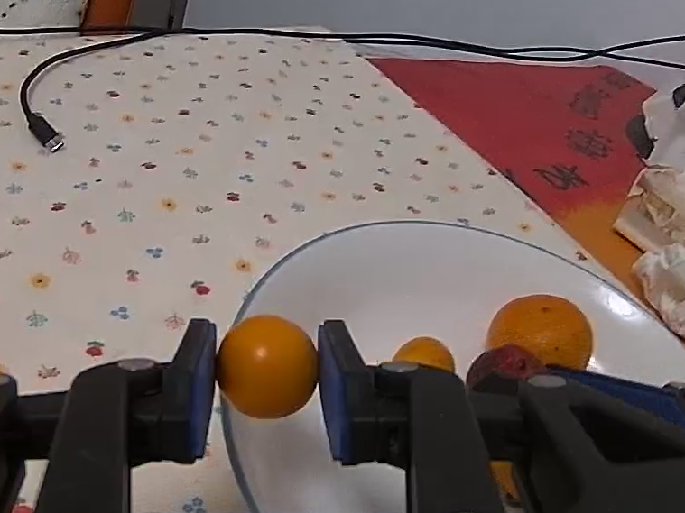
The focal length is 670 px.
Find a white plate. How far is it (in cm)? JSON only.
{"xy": [400, 281], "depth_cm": 26.8}
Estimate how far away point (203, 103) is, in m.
0.417
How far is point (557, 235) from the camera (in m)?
0.366
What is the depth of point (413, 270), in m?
0.271
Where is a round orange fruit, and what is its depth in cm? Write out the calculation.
Location: (264, 358)
Edges: (267, 316), (267, 418)
Span in pixels = 418 - 316 = 102 px
Physical span ~ 2.2 cm
Distance from the camera = focal length * physical span / span in pixels = 670 * 2.2 / 102 = 14.5 cm
